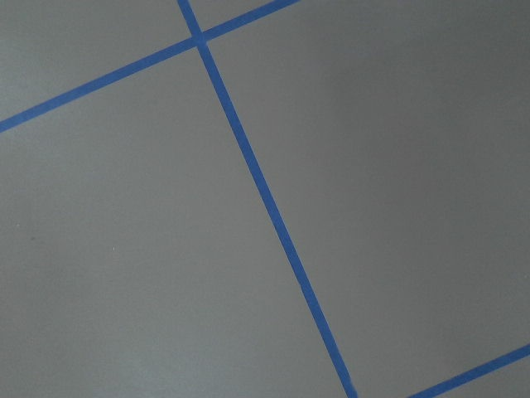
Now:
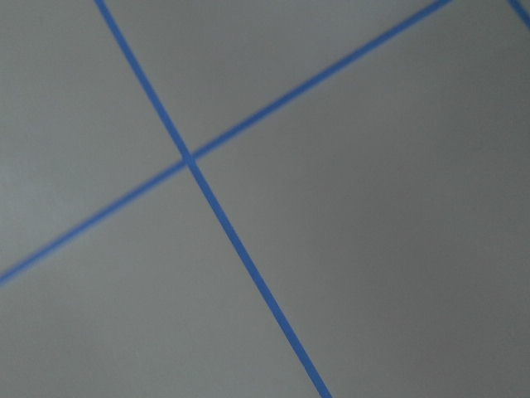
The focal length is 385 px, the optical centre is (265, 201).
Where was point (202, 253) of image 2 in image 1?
[201, 150]
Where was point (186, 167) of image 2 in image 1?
[195, 45]
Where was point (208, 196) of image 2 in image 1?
[216, 86]
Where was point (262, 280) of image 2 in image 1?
[265, 190]
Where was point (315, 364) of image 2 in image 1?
[312, 288]
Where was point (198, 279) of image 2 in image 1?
[193, 179]
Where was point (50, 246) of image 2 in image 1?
[19, 118]
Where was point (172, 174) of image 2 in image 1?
[176, 53]
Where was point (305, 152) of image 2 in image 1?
[336, 51]
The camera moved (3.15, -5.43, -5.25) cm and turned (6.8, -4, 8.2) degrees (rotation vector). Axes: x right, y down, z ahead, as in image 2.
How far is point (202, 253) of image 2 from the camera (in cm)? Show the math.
Match in image 1: (201, 150)
Lens distortion: small
With the camera's turn undone = (201, 150) rotated by (-6.8, 4, -8.2) degrees = (225, 204)
Parallax in y = 204 − 253 = -49 px
Pixels from centre = 204 − 201 = 3 px
Depth = (focal length × move down − pixels from centre × move ahead) ÷ parallax = (385 × (-5.43) − 3 × (-5.25)) ÷ (-49) = (-2090.55 − (-15.75)) ÷ (-49) = -2074.8 ÷ (-49) = 42.3 cm
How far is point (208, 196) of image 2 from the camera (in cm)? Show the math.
Match in image 1: (216, 86)
Lens distortion: small
With the camera's turn undone = (216, 86) rotated by (-6.8, 4, -8.2) degrees = (232, 141)
Parallax in y = 141 − 196 = -55 px
Pixels from centre = 141 − 201 = -60 px
Depth = (focal length × move down − pixels from centre × move ahead) ÷ parallax = (385 × (-5.43) − (-60) × (-5.25)) ÷ (-55) = (-2090.55 − 315) ÷ (-55) = -2405.55 ÷ (-55) = 43.7 cm
